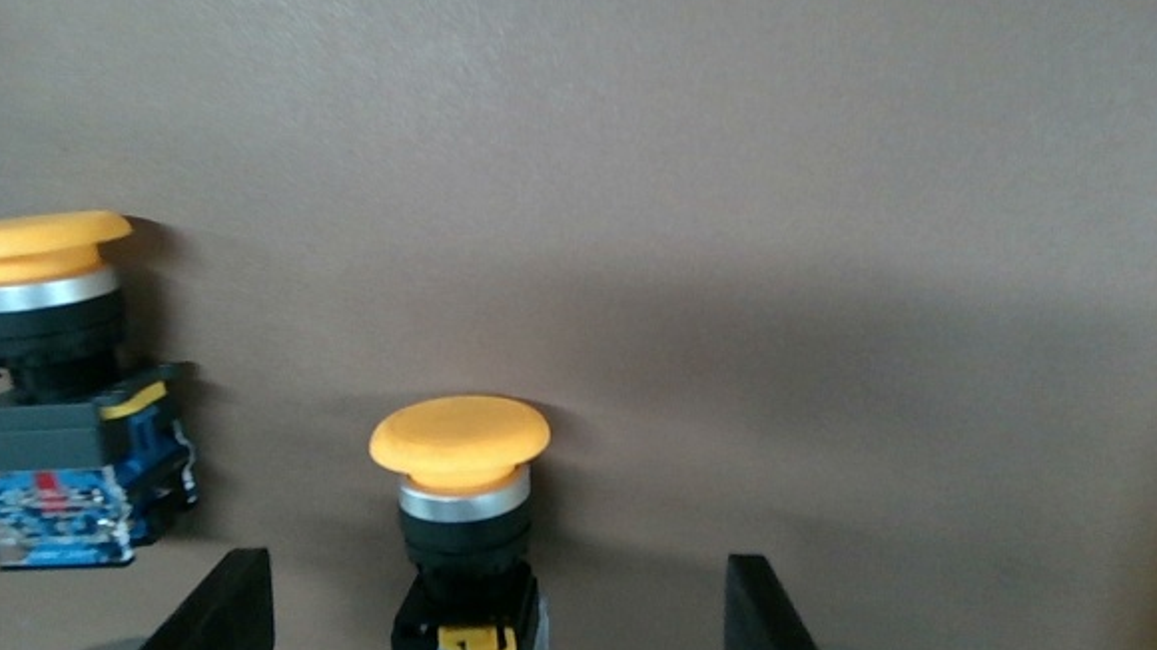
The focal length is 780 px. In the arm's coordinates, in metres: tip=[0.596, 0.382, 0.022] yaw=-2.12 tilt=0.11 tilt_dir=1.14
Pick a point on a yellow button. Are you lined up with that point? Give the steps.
Yellow button: at (465, 577)
Going straight down, the gripper lands at: (508, 566)
Error right in the picture ≈ -0.008 m
Error up in the picture ≈ -0.002 m
Picture right, in the arm's axes = (cos(yaw), sin(yaw)) = (cos(-2.12), sin(-2.12)) = (-0.522, -0.853)
Picture up, in the arm's axes = (-sin(yaw), cos(yaw)) = (0.853, -0.522)
Move = error right * picture right + error up * picture up = -0.008 * (-0.522, -0.853) + (-0.002) * (0.853, -0.522) = (0.002, 0.008) m
Goal = tip + move = (0.596, 0.382) + (0.002, 0.008) = (0.598, 0.390) m
Length of the move = sqrt(0.002^2 + 0.008^2) = 0.008 m
Lined up (within 0.02 m)? 0.008 < 0.02, so yes
